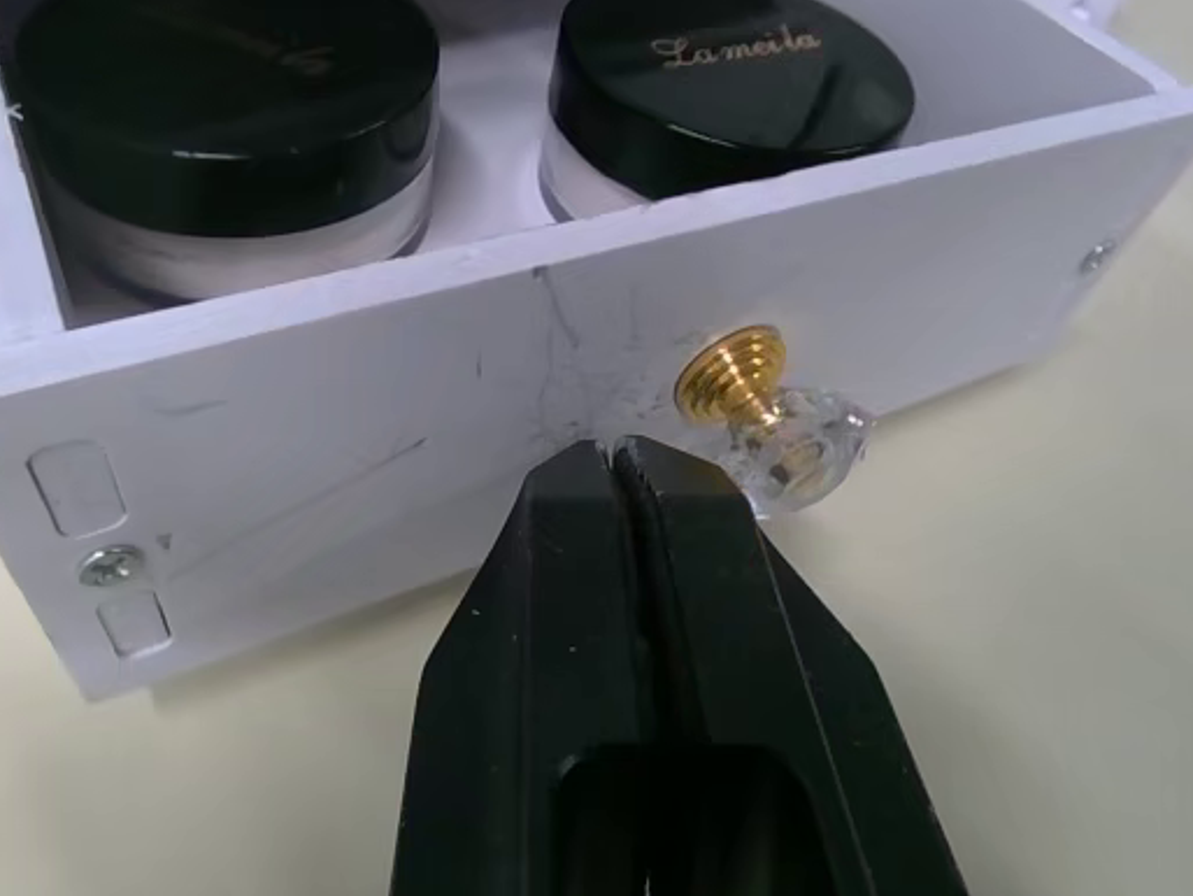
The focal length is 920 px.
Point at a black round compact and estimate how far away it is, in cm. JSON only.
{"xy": [698, 80], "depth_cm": 12.5}
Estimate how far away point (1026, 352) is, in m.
0.144
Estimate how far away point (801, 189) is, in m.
0.092
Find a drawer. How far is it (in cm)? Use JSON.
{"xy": [305, 448], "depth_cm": 8.8}
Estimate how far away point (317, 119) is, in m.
0.115
